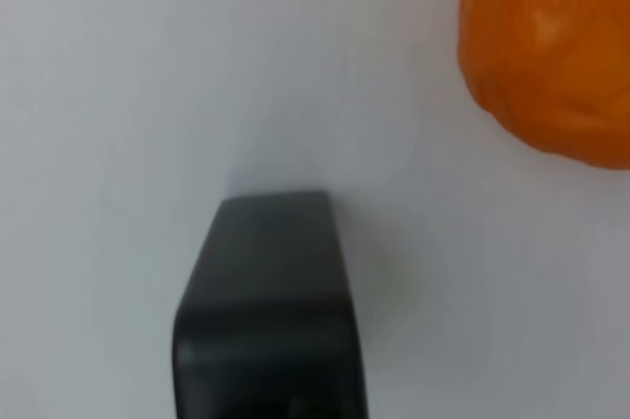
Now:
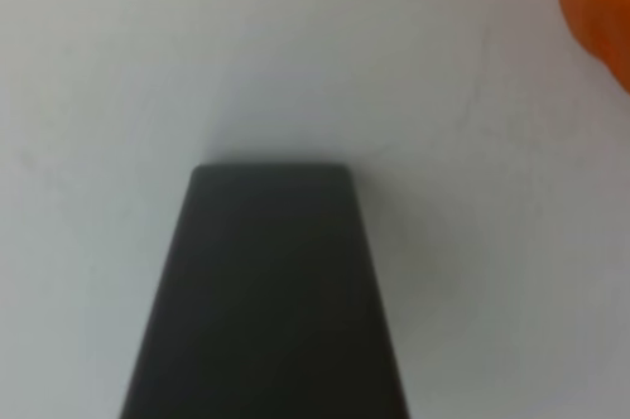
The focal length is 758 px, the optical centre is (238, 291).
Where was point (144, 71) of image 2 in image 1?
[187, 132]
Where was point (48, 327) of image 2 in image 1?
[108, 327]
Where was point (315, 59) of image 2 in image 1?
[305, 122]
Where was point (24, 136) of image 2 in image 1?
[100, 179]
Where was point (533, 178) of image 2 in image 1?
[462, 204]
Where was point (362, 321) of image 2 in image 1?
[339, 260]
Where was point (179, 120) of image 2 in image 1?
[211, 166]
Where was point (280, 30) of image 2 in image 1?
[281, 103]
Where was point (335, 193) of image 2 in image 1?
[321, 206]
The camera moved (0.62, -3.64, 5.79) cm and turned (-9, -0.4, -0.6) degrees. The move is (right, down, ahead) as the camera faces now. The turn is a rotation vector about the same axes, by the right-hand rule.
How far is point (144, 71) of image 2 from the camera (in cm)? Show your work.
Same point in image 1: (187, 132)
Lens distortion: small
Corrected for the turn = (187, 132) rotated by (9, 0.4, 0.6) degrees = (192, 2)
Disparity in y = 2 - 71 = -69 px
Pixels from centre = 2 - 291 = -289 px
Depth = (focal length · move down - pixels from centre · move ahead) / disparity = (758 · (-3.64) - (-289) · 5.79) / (-69) = (-2759.12 - (-1673.31)) / (-69) = -1085.81 / (-69) = 15.7 cm
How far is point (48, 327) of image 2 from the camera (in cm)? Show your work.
Same point in image 1: (108, 327)
Lens distortion: small
Corrected for the turn = (108, 327) rotated by (9, 0.4, 0.6) degrees = (113, 206)
Disparity in y = 206 - 327 = -121 px
Pixels from centre = 206 - 291 = -85 px
Depth = (focal length · move down - pixels from centre · move ahead) / disparity = (758 · (-3.64) - (-85) · 5.79) / (-121) = (-2759.12 - (-492.15)) / (-121) = -2266.97 / (-121) = 18.7 cm
